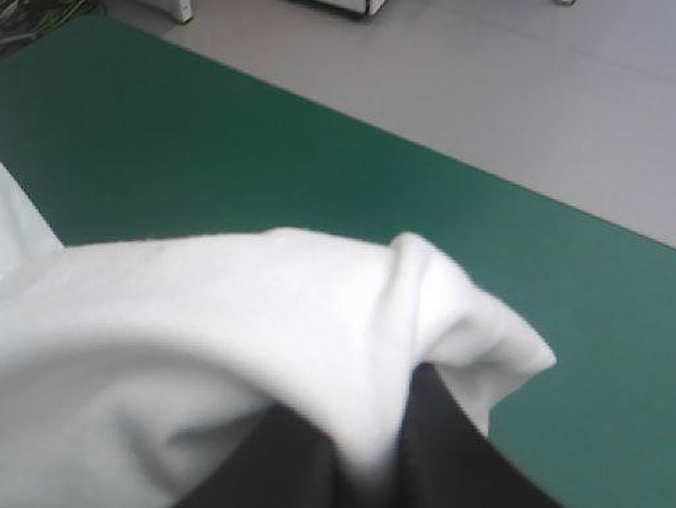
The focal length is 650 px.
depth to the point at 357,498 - 10.5 cm.
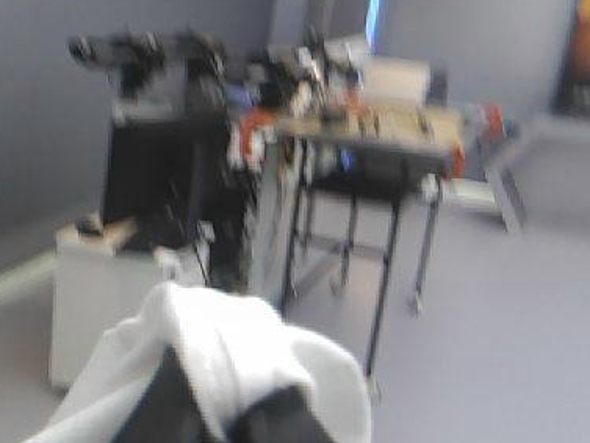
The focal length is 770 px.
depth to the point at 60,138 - 360.9 cm.
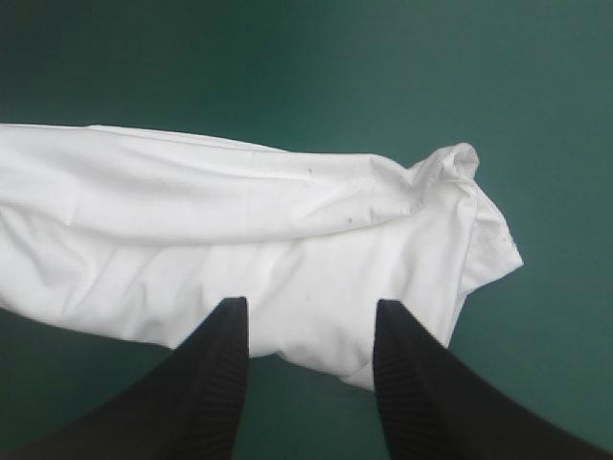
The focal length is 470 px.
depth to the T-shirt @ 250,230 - 31.0 cm.
